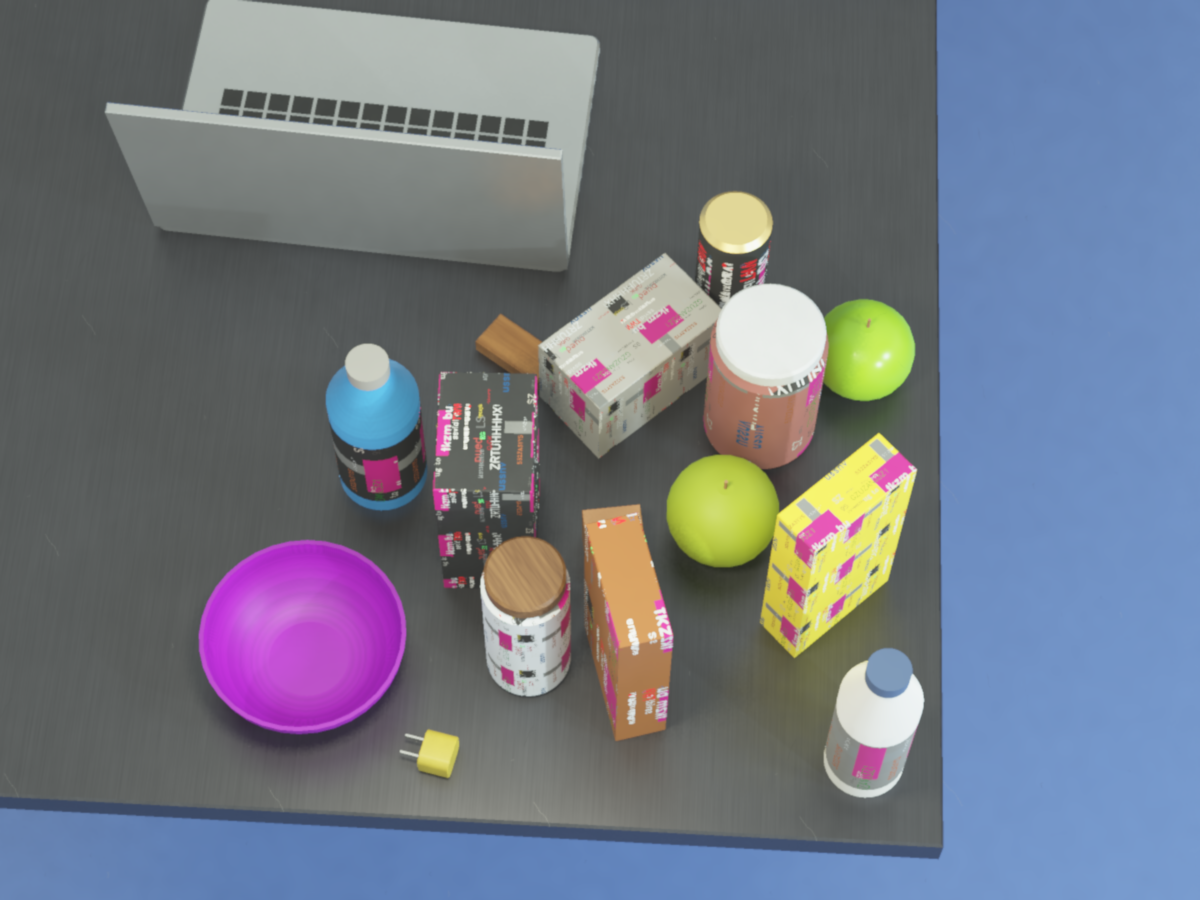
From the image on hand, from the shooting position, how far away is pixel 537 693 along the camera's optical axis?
1.815 m

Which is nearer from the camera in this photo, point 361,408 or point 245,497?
point 361,408

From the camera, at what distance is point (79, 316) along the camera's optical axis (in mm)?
1964

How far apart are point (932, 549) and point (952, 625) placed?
751mm

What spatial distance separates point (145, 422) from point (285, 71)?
1.072 feet

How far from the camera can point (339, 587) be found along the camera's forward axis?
6.045 ft

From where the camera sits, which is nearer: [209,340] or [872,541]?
[872,541]

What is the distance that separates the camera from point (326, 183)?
187.4cm

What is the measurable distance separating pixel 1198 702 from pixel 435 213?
3.551ft

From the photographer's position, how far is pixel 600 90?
2.063 meters

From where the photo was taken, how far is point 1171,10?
2970 millimetres

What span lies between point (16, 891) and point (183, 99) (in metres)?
0.865

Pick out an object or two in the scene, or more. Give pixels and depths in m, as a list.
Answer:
- box (627, 626): 1.662 m
- bottle (873, 724): 1.680 m

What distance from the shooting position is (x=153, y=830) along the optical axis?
250.7 cm

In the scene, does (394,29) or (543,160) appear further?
(394,29)

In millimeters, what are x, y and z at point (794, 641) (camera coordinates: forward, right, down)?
(1816, 139, 137)

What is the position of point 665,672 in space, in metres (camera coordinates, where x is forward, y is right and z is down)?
(1.714, 0.044, 0.150)

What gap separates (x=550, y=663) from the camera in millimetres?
1776
